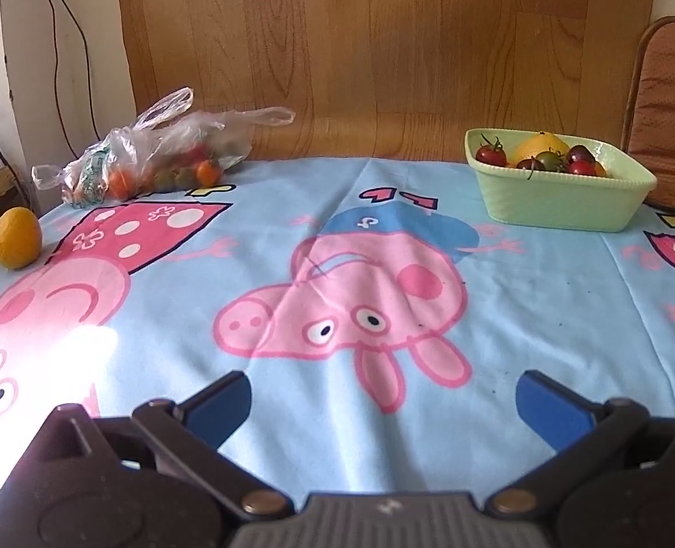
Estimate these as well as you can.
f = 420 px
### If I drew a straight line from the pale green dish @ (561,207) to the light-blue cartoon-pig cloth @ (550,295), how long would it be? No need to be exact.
About 101mm.

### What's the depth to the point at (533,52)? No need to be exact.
About 425mm.

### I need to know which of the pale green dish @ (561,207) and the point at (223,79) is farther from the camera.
The point at (223,79).

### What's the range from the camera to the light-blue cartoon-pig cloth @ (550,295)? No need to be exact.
About 248mm.

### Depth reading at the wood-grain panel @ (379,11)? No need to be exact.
About 445mm.

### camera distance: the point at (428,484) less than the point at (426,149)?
Yes.

